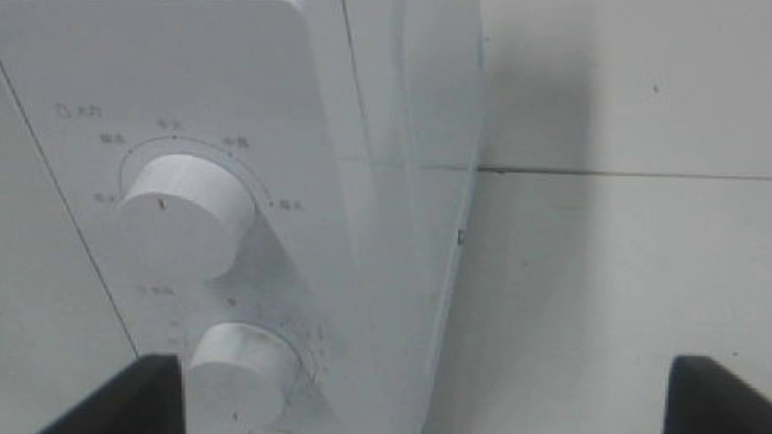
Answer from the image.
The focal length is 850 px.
**Someone directly behind the camera, looking where it looks, wants to face the microwave seen at (182,43). Should they turn right or left?**
left

**Taking x to grow rightward, would the offset dx = x_object - x_centre for the microwave seen at (182,43) be positive or negative?**
negative

